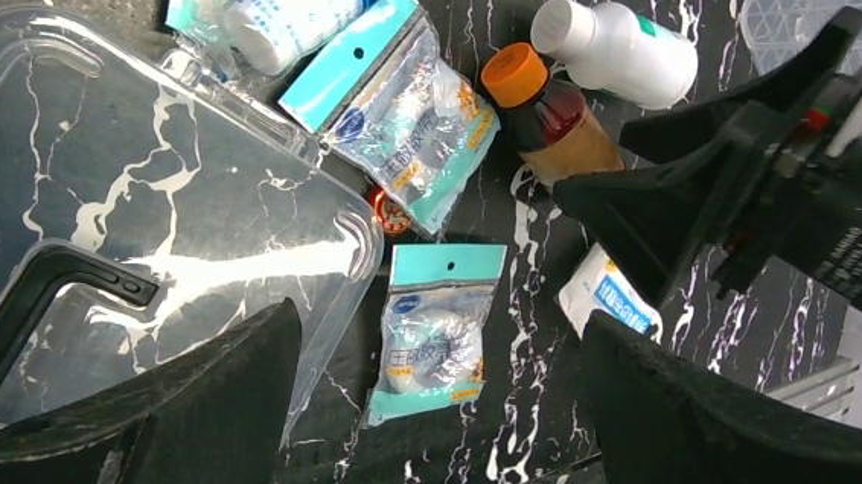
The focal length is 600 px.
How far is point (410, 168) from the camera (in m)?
0.276
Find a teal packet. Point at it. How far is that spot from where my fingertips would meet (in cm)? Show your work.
Where the fingertips would meet: pixel (437, 320), depth ≈ 14.9 cm
Teal packet: pixel (433, 343), depth ≈ 30.7 cm
Ahead = object depth - fingertip depth = 30.7 - 14.9 = 15.8 cm
Right of the fingertips ≈ -0.4 cm
Down from the fingertips ≈ 3.1 cm
Straight-line distance = √(ahead² + right² + down²) = √(15.8² + (-0.4)² + 3.1²) = 16.1 cm
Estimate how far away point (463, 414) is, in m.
0.355
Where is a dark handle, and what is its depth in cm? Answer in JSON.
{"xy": [40, 277], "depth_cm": 19.4}
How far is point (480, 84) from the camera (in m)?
0.308
